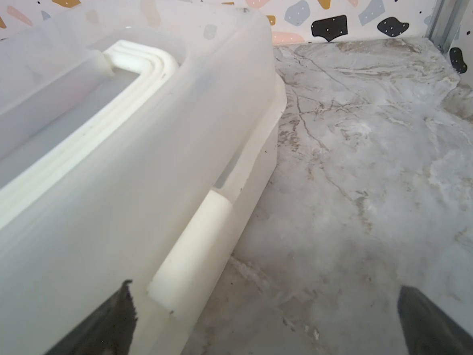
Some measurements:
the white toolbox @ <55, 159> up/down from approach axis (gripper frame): Up by 0.039 metres
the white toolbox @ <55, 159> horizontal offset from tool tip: Left by 0.082 metres
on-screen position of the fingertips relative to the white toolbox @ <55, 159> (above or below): Below
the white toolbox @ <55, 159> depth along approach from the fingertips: 0.027 metres
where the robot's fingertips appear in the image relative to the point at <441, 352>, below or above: Above
